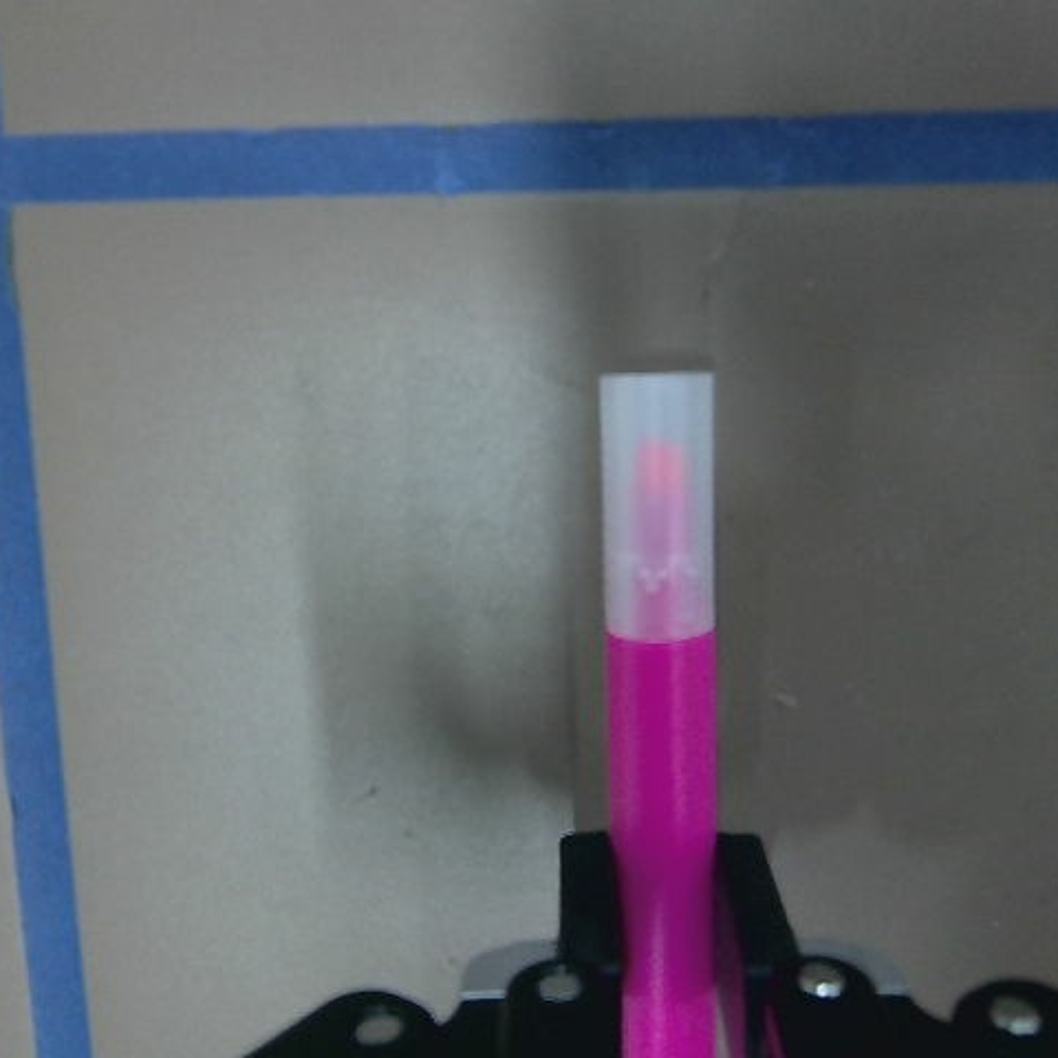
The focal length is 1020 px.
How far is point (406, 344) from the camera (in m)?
0.16
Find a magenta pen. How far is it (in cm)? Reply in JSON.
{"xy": [655, 417], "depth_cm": 14.2}
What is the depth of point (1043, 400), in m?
0.16
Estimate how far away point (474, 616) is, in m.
0.17
